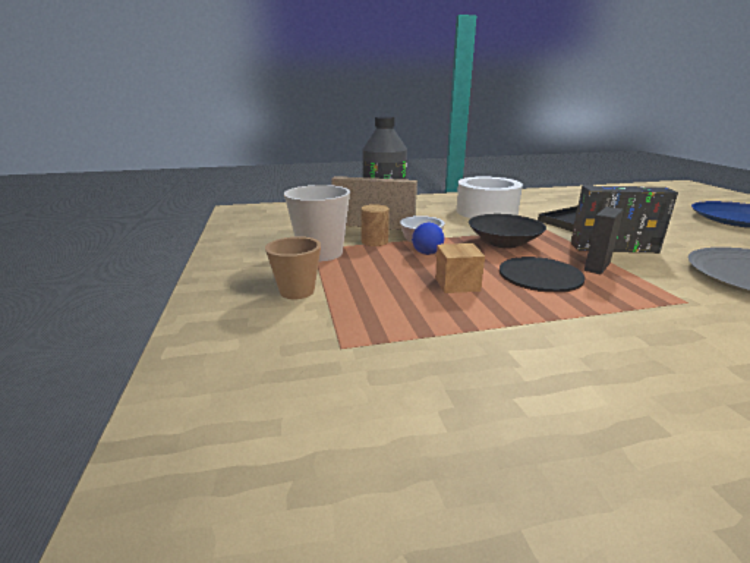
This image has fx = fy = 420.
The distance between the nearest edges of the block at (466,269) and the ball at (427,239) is 52 millimeters.
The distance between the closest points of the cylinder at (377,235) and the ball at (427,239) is 41 millimeters.
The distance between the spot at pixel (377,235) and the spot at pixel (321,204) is 103 millimeters.
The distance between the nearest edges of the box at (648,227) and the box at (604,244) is 30 millimeters.
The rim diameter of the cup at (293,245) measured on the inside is 47 millimeters.
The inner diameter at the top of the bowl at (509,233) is 95 millimeters.
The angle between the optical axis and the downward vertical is 65°.
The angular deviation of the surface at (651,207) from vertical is 0°.
